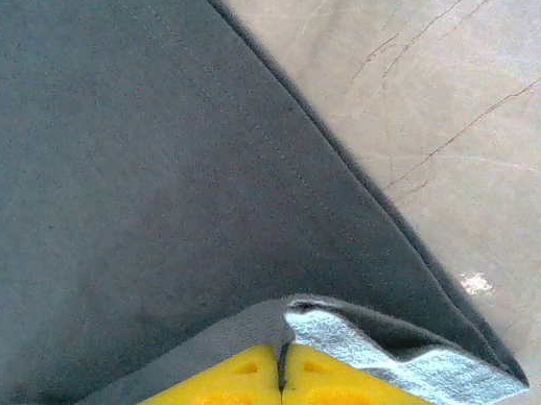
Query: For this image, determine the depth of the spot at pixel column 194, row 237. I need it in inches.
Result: about 6.6 in
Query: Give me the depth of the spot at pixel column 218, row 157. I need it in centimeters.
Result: about 15.1 cm
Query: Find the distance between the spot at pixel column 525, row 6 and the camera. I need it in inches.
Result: about 4.4 in
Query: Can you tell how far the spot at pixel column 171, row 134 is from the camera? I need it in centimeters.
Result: about 15.3 cm
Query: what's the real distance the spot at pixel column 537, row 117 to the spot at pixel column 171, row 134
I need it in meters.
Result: about 0.120 m
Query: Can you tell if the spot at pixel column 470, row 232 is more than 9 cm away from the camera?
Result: yep
